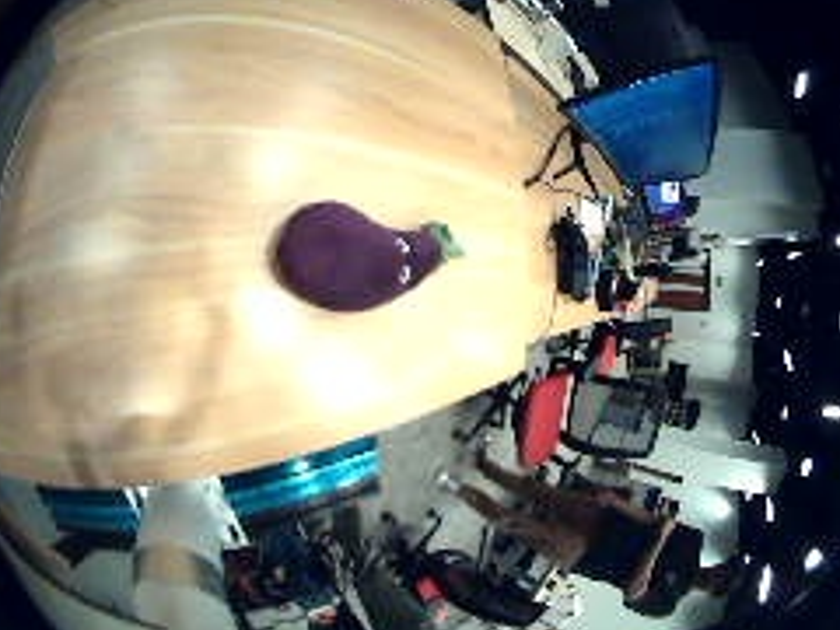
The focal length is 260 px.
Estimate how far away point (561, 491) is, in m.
1.097
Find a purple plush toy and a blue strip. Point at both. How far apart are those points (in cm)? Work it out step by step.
Purple plush toy: at (351, 257), depth ≈ 19.1 cm
Blue strip: at (309, 481), depth ≈ 30.1 cm
Offset in the image plane ≈ 29.7 cm
Depth offset = 30.1 − 19.1 = 11.0 cm
Distance = √(offset in the image plane² + depth offset²) = √(29.7² + 11.0²) = 31.7 cm
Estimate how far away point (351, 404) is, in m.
0.273
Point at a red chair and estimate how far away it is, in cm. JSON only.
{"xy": [544, 418], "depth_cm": 112.7}
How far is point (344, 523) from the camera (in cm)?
72.0
